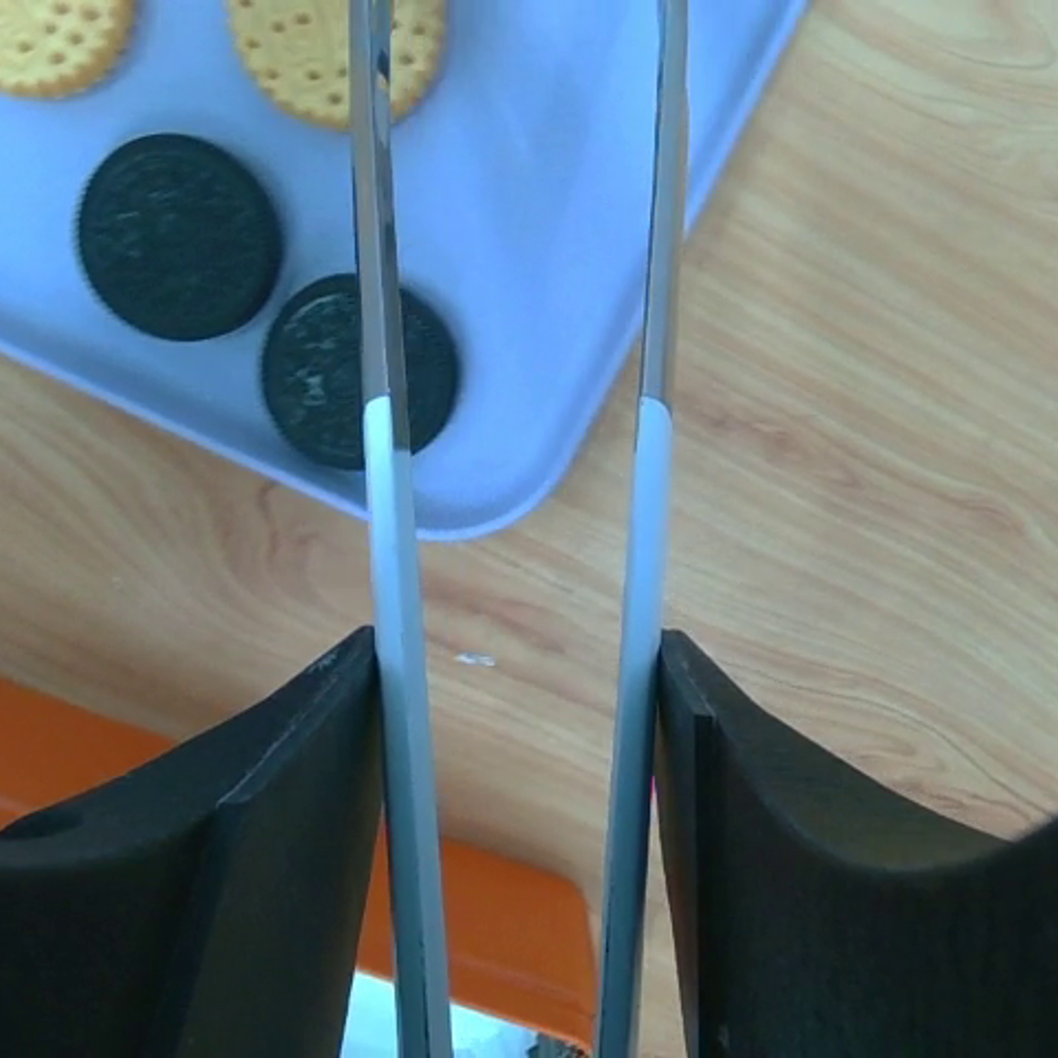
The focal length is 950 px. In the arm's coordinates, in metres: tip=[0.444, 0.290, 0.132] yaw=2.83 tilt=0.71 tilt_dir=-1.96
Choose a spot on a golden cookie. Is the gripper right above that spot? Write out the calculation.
Golden cookie: pixel (38, 45)
Where the gripper would land: (510, 535)
Error right in the picture ≈ -0.104 m
Error up in the picture ≈ 0.114 m
Picture right, in the arm's axes = (cos(yaw), sin(yaw)) = (cos(2.83), sin(2.83)) = (-0.952, 0.307)
Picture up, in the arm's axes = (-sin(yaw), cos(yaw)) = (-0.307, -0.952)
Move = error right · picture right + error up · picture up = -0.104 · (-0.952, 0.307) + 0.114 · (-0.307, -0.952) = (0.064, -0.140) m
Target = tip + move = (0.444, 0.290) + (0.064, -0.140) = (0.508, 0.150) m
Distance to move = √(0.064² + (-0.140)²) = 0.154 m
Lined up (within 0.02 m)? 0.154 ≥ 0.02, so no
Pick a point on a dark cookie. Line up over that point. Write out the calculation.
Dark cookie: pixel (179, 225)
Where the gripper would land: (510, 535)
Error right in the picture ≈ -0.076 m
Error up in the picture ≈ 0.075 m
Picture right, in the arm's axes = (cos(yaw), sin(yaw)) = (cos(2.83), sin(2.83)) = (-0.952, 0.307)
Picture up, in the arm's axes = (-sin(yaw), cos(yaw)) = (-0.307, -0.952)
Move = error right · picture right + error up · picture up = -0.076 · (-0.952, 0.307) + 0.075 · (-0.307, -0.952) = (0.049, -0.095) m
Target = tip + move = (0.444, 0.290) + (0.049, -0.095) = (0.493, 0.195) m
Distance to move = √(0.049² + (-0.095)²) = 0.107 m
Lined up before the move (within 0.02 m)? 0.107 ≥ 0.02, so no
